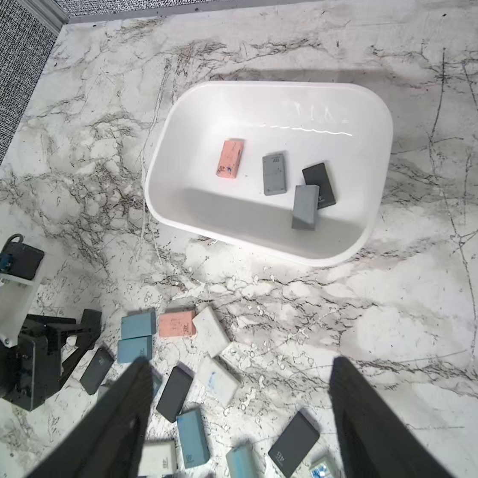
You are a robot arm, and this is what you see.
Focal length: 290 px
depth from camera for the black eraser seen at (291,448)
Measure in cm. A rough figure will do. -> 26
Estimate how far the black eraser seen at (291,448) sits to the left or right of the gripper tips. Measure in cm. A rough figure will do. Positive means right. -> +4
Depth reading at the pink eraser seen at (231,152)? Measure in cm. A rough figure will do. -> 37
hand lined up w/ the pink eraser seen at (231,152) to within 0.9 cm? -> no
